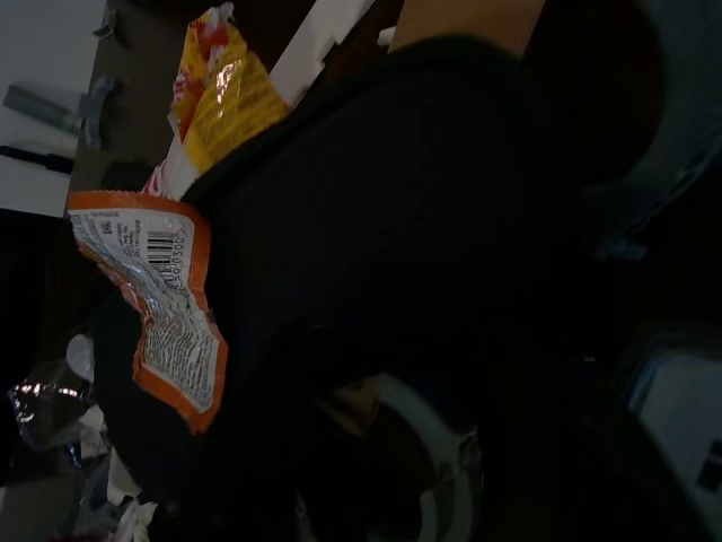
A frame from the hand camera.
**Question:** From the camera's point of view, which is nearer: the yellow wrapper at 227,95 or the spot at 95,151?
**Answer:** yellow wrapper at 227,95

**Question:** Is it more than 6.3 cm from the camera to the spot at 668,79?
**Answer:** yes

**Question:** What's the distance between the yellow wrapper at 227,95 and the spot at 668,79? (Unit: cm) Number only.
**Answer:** 13.7

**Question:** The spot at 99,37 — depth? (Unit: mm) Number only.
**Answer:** 452

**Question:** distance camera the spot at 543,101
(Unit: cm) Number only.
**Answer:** 8.7

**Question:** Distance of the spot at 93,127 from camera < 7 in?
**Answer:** no

